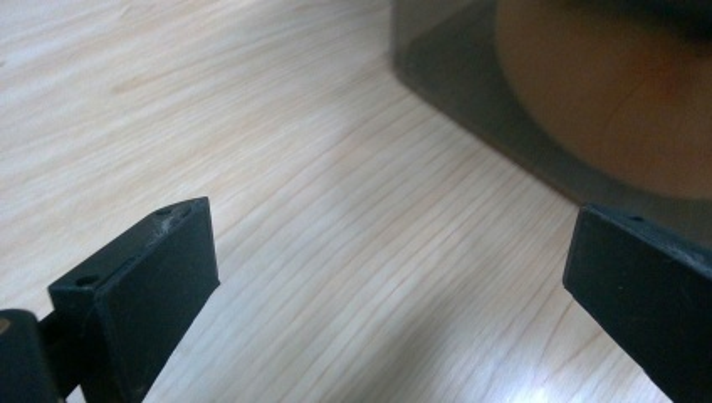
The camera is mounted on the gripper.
<question>Estimate the camera's range to pixel 311,198. I need it in inches.</question>
<answer>Somewhere near 6.4 inches.</answer>
<question>Does pixel 539,306 or pixel 301,157 sit farther from the camera?</question>
<answer>The farther one is pixel 301,157.</answer>
<question>what is distance between pixel 539,306 and pixel 375,366
I need it in inches.</question>
<answer>The distance is about 2.7 inches.</answer>
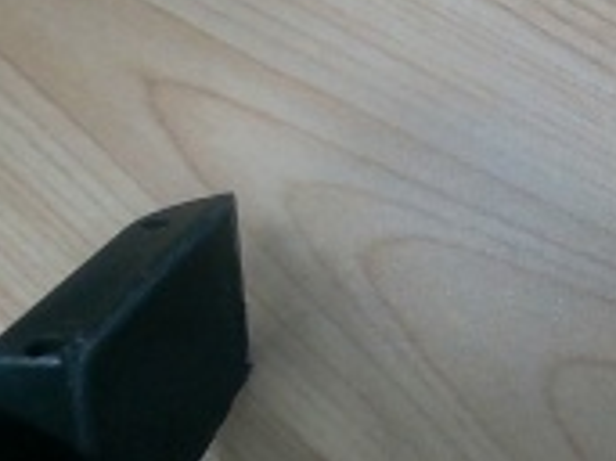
<question>Estimate the camera's range to pixel 63,325. I need it in inches.</question>
<answer>Somewhere near 2.6 inches.</answer>
<question>Does pixel 264,405 or pixel 257,12 sit farther from the camera?</question>
<answer>The farther one is pixel 257,12.</answer>
<question>what is distance between pixel 365,221 and pixel 257,12
I need it in inches.</question>
<answer>The distance is about 1.7 inches.</answer>
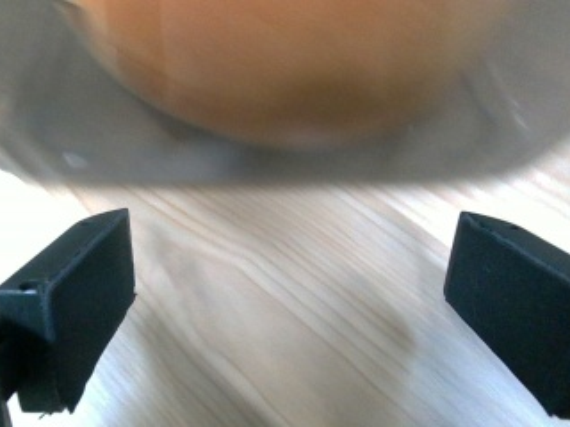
<question>Estimate the camera's range to pixel 164,137. I need it in inches.</question>
<answer>Somewhere near 5.4 inches.</answer>
<question>Does pixel 513,141 or pixel 387,404 sit farther from the camera?</question>
<answer>The farther one is pixel 513,141.</answer>
<question>what is distance between pixel 387,404 and pixel 164,137
I need it in inches.</question>
<answer>The distance is about 4.3 inches.</answer>
